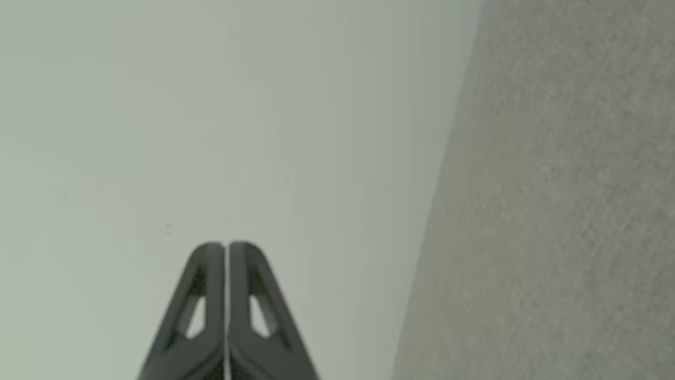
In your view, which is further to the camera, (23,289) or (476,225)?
(23,289)

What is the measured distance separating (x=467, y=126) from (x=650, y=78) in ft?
0.548

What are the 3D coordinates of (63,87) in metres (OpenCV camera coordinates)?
(-0.286, -0.111, 0.590)

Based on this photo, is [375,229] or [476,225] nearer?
[476,225]

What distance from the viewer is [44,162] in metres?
0.631

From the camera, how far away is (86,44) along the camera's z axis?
0.570 metres

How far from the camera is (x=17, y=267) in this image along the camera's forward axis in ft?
2.295

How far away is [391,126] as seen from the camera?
0.665 meters

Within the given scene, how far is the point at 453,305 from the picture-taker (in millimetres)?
405

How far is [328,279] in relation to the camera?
0.774 metres

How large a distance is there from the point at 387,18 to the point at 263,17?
0.391 feet

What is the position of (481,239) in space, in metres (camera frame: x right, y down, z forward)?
(0.081, 0.029, 0.364)

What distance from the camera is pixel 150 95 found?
23.95 inches

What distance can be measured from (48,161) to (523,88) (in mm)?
521

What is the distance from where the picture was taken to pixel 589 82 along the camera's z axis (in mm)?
261

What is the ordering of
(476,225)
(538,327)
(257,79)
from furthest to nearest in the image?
(257,79) > (476,225) > (538,327)

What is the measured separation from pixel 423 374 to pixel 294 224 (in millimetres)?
303

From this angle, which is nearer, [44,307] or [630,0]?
[630,0]

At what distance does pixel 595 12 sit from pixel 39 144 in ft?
1.843

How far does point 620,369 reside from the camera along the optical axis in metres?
0.236

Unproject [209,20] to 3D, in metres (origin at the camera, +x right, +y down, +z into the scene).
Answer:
(-0.125, -0.166, 0.576)

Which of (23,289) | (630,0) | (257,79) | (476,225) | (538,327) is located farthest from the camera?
(23,289)

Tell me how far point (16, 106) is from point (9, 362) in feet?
1.359
